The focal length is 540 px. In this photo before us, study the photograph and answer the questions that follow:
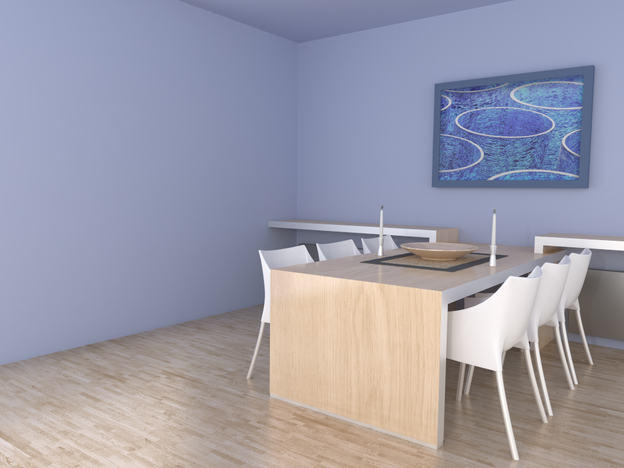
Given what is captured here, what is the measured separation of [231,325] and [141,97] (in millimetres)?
1993

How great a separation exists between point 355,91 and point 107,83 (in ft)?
7.74

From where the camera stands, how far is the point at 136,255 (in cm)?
426

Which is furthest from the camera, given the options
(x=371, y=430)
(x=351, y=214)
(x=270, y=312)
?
(x=351, y=214)

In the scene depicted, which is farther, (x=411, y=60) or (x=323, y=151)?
(x=323, y=151)

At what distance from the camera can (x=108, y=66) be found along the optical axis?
3.98m

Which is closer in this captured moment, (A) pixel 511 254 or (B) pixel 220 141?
(A) pixel 511 254

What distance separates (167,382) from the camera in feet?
10.5

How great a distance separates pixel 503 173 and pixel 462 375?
2.07m

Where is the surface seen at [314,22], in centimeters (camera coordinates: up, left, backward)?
(195, -2, -499)

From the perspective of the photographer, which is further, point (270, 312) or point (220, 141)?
point (220, 141)

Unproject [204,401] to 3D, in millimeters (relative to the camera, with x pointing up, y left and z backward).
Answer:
(-911, 586, -2944)

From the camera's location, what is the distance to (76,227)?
12.7 ft

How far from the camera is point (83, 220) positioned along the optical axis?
390 cm

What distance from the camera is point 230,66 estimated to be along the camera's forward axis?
495cm

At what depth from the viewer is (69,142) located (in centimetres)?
378

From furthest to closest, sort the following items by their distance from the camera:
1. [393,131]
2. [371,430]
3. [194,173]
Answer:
[393,131]
[194,173]
[371,430]

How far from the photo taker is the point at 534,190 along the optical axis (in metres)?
4.34

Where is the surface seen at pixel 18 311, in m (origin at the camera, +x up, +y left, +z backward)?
(-0.51, 1.94, -3.57)

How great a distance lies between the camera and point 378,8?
4.57 meters

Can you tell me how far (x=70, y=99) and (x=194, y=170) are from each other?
1.20 metres

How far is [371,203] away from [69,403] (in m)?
3.25

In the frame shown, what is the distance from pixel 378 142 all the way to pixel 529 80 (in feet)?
4.80
